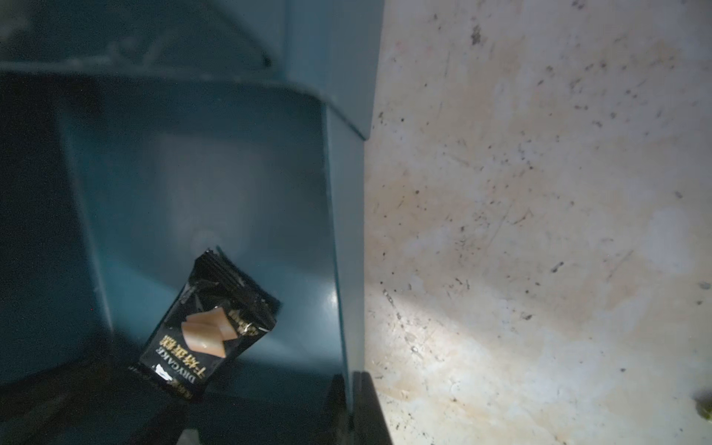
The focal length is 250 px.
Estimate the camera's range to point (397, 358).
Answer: 135 mm
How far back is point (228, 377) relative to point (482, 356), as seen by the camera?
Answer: 33 mm
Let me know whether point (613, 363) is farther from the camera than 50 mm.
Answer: yep
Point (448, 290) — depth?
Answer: 119 mm
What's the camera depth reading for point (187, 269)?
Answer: 147 mm
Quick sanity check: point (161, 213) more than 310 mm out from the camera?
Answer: nope
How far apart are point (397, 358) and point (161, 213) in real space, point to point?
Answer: 151 mm
